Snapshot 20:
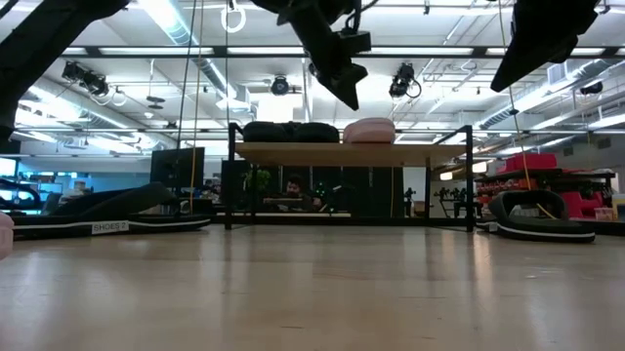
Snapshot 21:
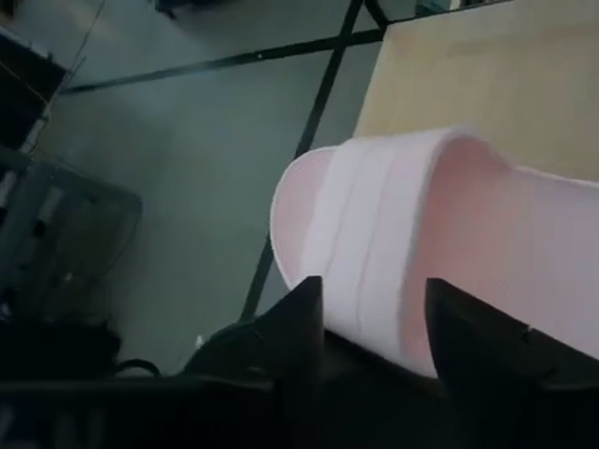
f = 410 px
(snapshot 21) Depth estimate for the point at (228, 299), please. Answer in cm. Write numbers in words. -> one hundred sixty-seven centimetres
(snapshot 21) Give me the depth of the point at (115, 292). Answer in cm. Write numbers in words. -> two hundred eighteen centimetres
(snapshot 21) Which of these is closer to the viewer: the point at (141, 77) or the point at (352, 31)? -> the point at (352, 31)
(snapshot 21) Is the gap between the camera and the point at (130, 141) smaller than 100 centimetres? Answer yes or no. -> no
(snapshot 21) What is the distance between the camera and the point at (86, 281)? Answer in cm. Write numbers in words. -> two hundred thirty-eight centimetres
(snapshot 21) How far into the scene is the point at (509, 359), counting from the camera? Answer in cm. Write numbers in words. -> six centimetres
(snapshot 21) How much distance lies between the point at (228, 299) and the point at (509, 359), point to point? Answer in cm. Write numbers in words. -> one hundred sixty-six centimetres
